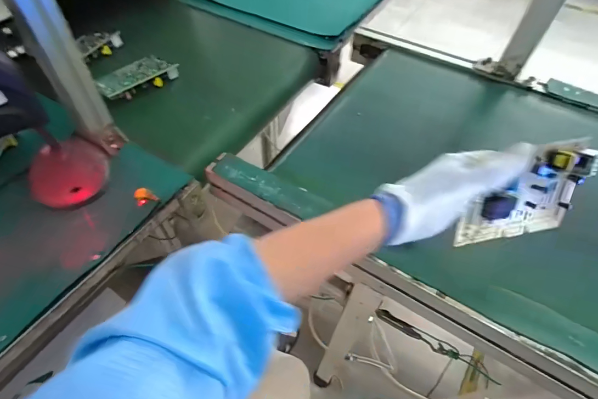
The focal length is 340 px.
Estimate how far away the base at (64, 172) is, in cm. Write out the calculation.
Edge pixels: (28, 172), (109, 172)
Physical span: about 12.0 cm
Span in the image = 109 - 28 = 81 px
Distance = focal length * physical span / span in the image = 340 * 12.0 / 81 = 50.4 cm
